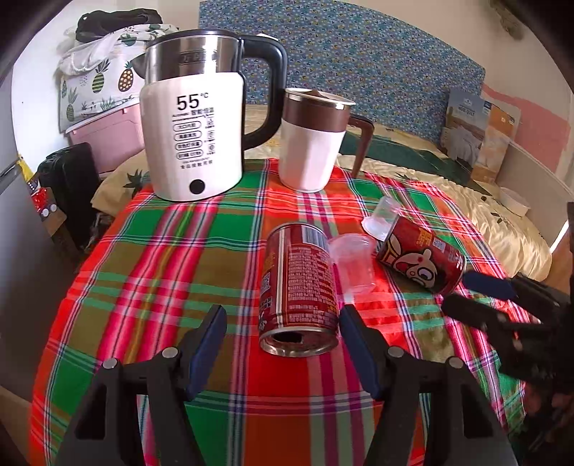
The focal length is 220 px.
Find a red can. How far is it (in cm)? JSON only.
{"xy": [297, 304], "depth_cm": 11.8}
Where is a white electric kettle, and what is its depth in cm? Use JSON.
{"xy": [192, 98], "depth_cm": 17.7}
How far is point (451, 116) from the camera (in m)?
0.91
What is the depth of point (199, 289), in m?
0.17
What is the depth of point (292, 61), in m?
0.94
